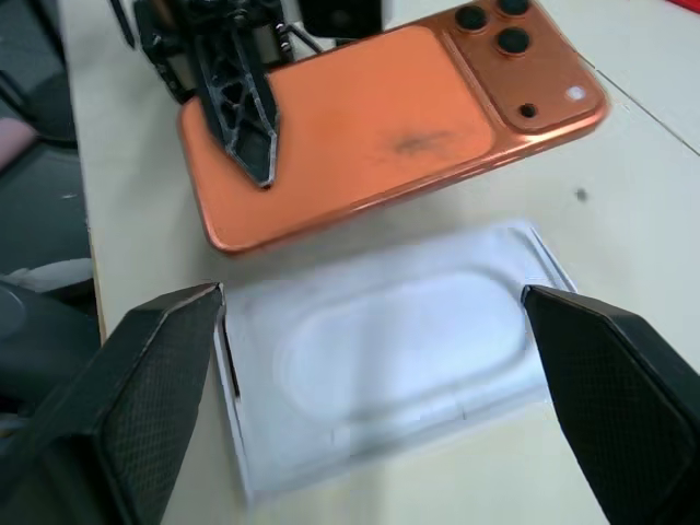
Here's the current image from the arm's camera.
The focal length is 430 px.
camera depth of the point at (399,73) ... 167 mm
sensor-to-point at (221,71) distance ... 155 mm
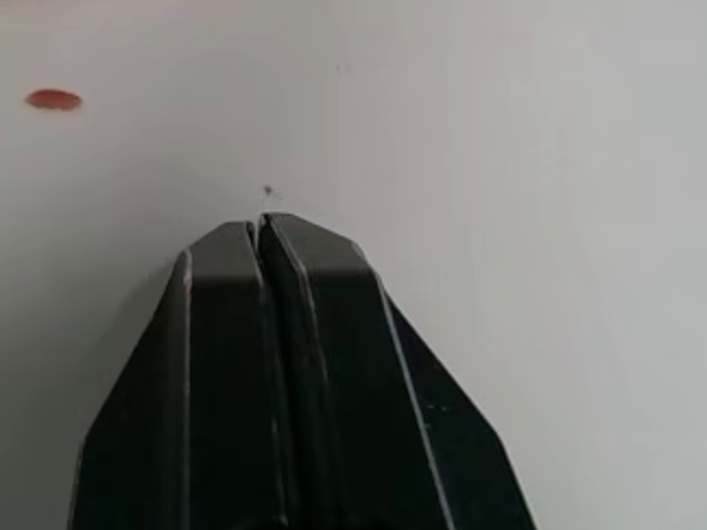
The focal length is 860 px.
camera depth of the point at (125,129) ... 108 mm
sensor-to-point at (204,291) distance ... 72 mm
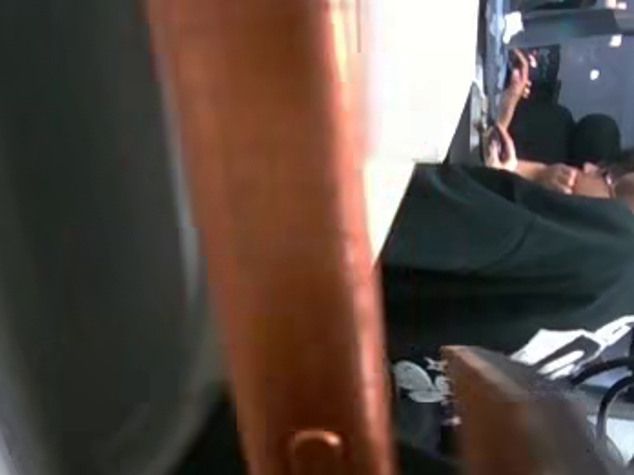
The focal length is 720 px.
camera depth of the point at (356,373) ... 55 mm
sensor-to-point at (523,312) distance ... 930 mm
